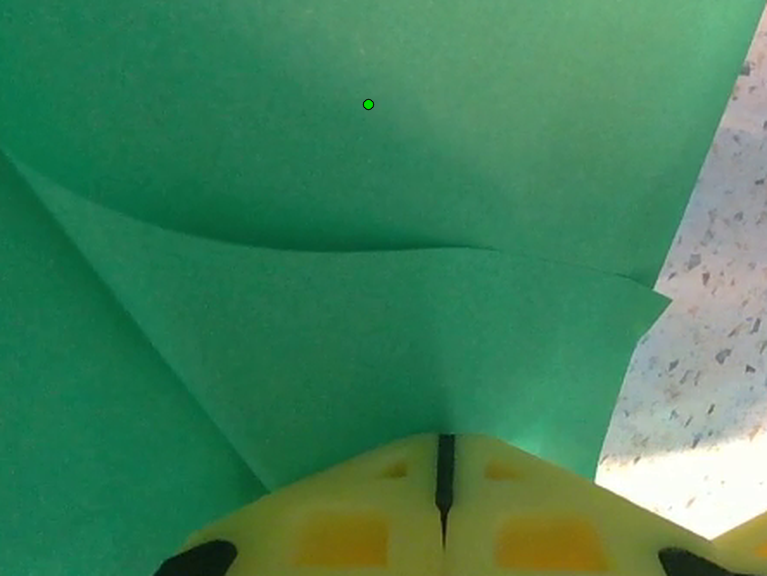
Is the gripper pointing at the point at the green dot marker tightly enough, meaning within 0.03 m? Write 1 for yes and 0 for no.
0
